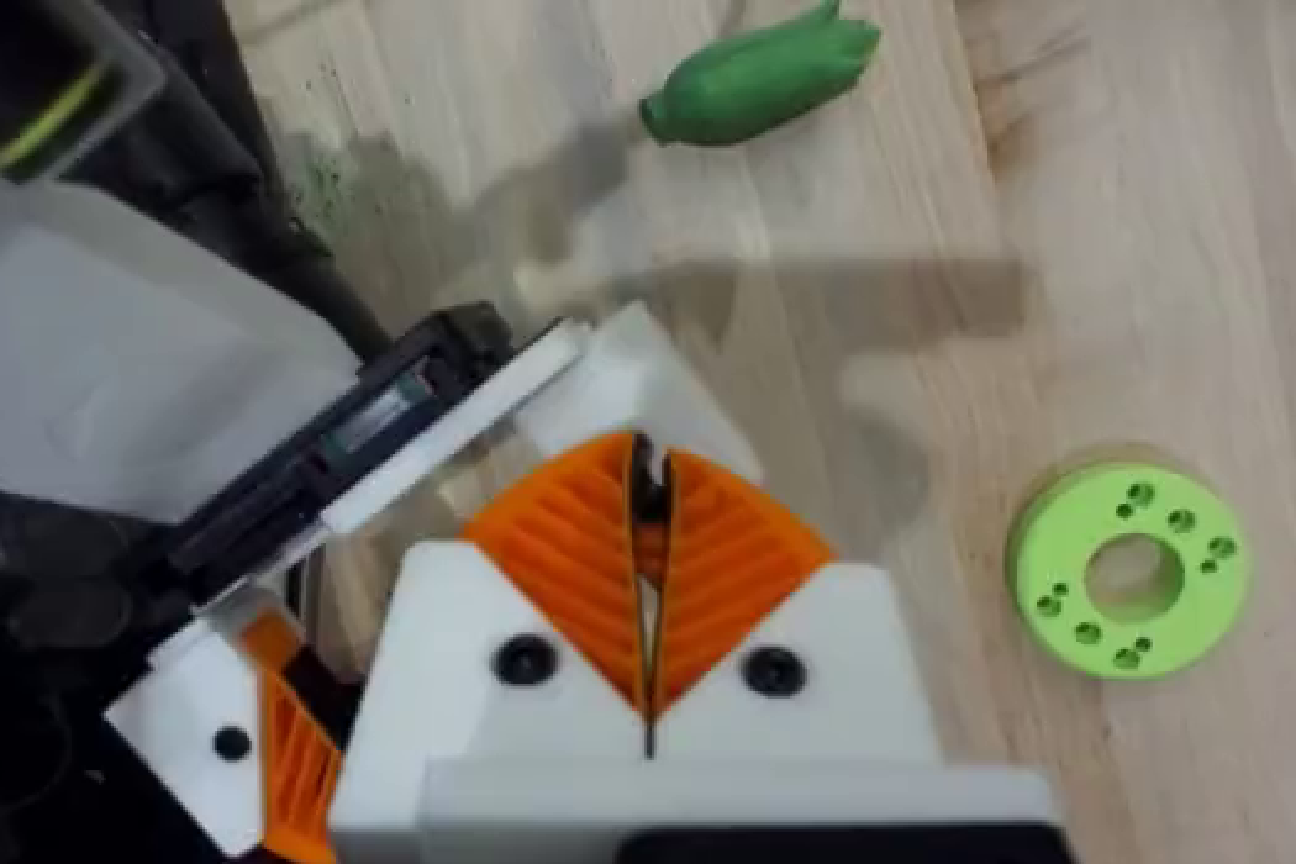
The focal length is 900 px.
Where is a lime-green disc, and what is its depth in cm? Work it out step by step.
Location: (1131, 640)
Opposite edges: (1049, 489), (1208, 648)
Span in pixels = √((1208 - 1049)² + (648 - 489)²) = 225 px
Physical span ≈ 9.0 cm
Depth = focal length × physical span / span in pixels = 900 × 9.0 / 225 = 36.0 cm
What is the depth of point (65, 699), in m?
1.425
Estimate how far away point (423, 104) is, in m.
0.381
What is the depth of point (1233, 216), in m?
0.352
